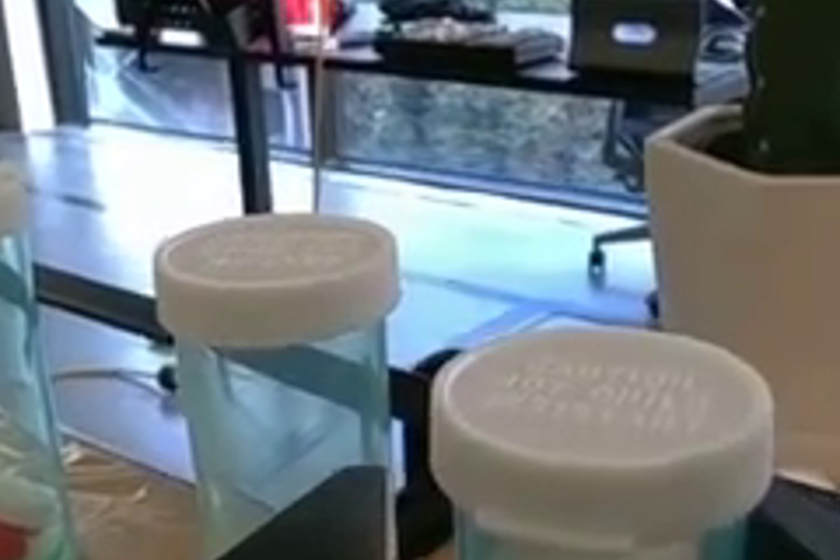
Q1. Figure out the length of the white cap @ (x=600, y=425). [cm]
A1. 2.7cm

Q2. Find the depth of the white cap @ (x=600, y=425). [cm]
A2. 8.9cm

